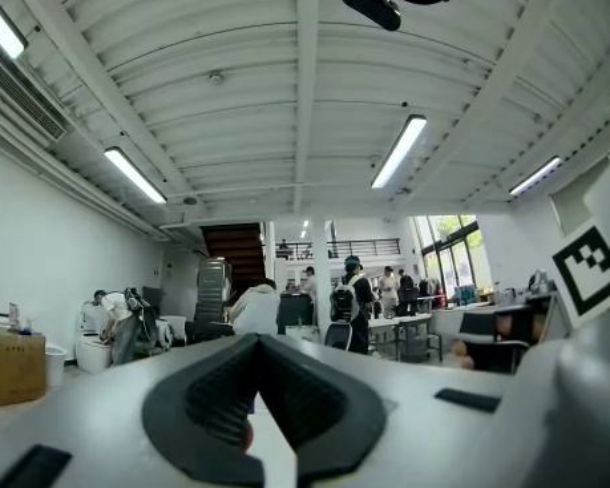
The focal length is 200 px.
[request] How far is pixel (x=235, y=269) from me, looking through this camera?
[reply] 477.0cm.
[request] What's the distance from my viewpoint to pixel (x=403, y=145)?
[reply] It's roughly 200.4cm from the lens.
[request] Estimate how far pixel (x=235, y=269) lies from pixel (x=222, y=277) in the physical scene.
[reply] That's roughly 130.0cm.
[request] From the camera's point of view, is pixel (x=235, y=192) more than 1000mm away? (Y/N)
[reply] Y.
